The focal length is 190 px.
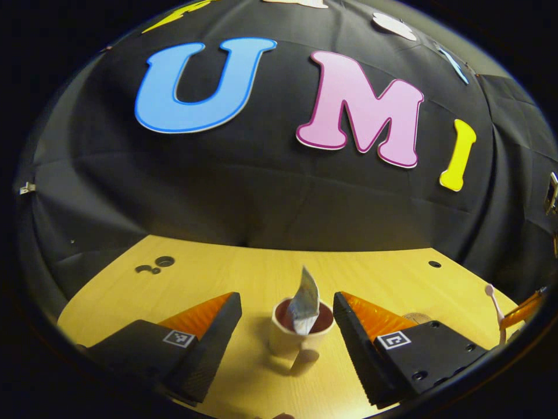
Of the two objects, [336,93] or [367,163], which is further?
[367,163]

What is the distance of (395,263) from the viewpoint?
47.1 centimetres

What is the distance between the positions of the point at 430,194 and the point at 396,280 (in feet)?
1.11

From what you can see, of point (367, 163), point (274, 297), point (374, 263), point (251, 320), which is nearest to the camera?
point (251, 320)

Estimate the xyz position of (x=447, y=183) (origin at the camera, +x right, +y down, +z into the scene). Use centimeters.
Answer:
(57.9, -10.8, 44.0)

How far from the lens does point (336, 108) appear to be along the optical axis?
34.0 cm

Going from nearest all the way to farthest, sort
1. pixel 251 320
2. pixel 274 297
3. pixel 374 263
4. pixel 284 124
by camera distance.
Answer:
pixel 251 320 < pixel 274 297 < pixel 284 124 < pixel 374 263

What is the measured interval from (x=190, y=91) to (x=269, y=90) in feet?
0.58

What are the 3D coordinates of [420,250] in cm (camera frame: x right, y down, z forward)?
(55.6, 18.1, 56.4)

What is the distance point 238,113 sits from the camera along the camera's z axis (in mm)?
334

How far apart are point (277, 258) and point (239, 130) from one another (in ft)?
1.18

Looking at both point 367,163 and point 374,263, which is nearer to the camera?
point 367,163

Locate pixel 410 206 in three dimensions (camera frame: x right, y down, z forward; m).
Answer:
(0.398, -0.014, 0.468)

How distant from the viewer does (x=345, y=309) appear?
106mm

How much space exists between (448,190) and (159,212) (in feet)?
3.02

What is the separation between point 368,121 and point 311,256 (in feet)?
1.40

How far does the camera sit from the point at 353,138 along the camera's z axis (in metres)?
0.37

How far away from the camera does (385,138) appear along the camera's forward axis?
0.38 meters

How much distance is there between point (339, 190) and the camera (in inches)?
17.04

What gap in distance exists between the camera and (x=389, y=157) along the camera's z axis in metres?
0.40

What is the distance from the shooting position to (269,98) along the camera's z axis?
1.065ft

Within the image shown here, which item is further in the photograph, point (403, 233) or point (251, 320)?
point (403, 233)

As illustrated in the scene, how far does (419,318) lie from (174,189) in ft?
2.09
